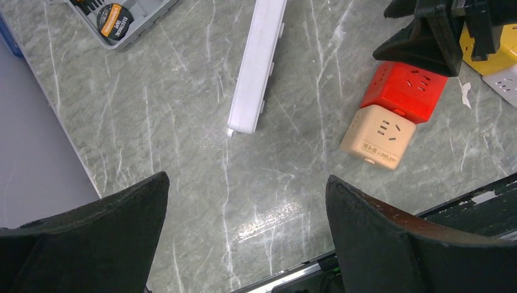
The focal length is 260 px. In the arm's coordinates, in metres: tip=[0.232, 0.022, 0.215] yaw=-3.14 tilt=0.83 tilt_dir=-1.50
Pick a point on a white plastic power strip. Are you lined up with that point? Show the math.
White plastic power strip: at (266, 27)
Going straight down, the gripper lands at: (264, 151)
Offset right in the image ≈ 0.005 m
Offset up in the image ≈ 0.131 m
Image right, in the arm's axes = (cos(yaw), sin(yaw)) = (cos(-3.14), sin(-3.14)) = (-1.000, -0.002)
Image up, in the arm's axes = (-sin(yaw), cos(yaw)) = (0.002, -1.000)
Move = offset right × image right + offset up × image up = 0.005 × (-1.000, -0.002) + 0.131 × (0.002, -1.000) = (-0.005, -0.131) m
Goal = tip + move = (0.232, 0.022) + (-0.005, -0.131) = (0.227, -0.109) m
Distance to move = √((-0.005)² + (-0.131)²) = 0.131 m
Lined up (within 0.02 m)? 0.131 ≥ 0.02, so no
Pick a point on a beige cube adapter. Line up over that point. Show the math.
Beige cube adapter: at (379, 132)
Going straight down, the gripper lands at: (264, 151)
Offset right in the image ≈ 0.129 m
Offset up in the image ≈ 0.028 m
Image right, in the arm's axes = (cos(yaw), sin(yaw)) = (cos(-3.14), sin(-3.14)) = (-1.000, -0.002)
Image up, in the arm's axes = (-sin(yaw), cos(yaw)) = (0.002, -1.000)
Move = offset right × image right + offset up × image up = 0.129 × (-1.000, -0.002) + 0.028 × (0.002, -1.000) = (-0.129, -0.028) m
Goal = tip + move = (0.232, 0.022) + (-0.129, -0.028) = (0.103, -0.006) m
Distance to move = √((-0.129)² + (-0.028)²) = 0.132 m
Already lined up (within 0.02 m)? 0.132 ≥ 0.02, so no
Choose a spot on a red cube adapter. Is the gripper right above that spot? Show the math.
Red cube adapter: at (404, 90)
Going straight down, the gripper lands at: (264, 151)
Offset right in the image ≈ 0.151 m
Offset up in the image ≈ 0.074 m
Image right, in the arm's axes = (cos(yaw), sin(yaw)) = (cos(-3.14), sin(-3.14)) = (-1.000, -0.002)
Image up, in the arm's axes = (-sin(yaw), cos(yaw)) = (0.002, -1.000)
Move = offset right × image right + offset up × image up = 0.151 × (-1.000, -0.002) + 0.074 × (0.002, -1.000) = (-0.151, -0.074) m
Goal = tip + move = (0.232, 0.022) + (-0.151, -0.074) = (0.081, -0.052) m
Distance to move = √((-0.151)² + (-0.074)²) = 0.168 m
Lined up (within 0.02 m)? 0.168 ≥ 0.02, so no
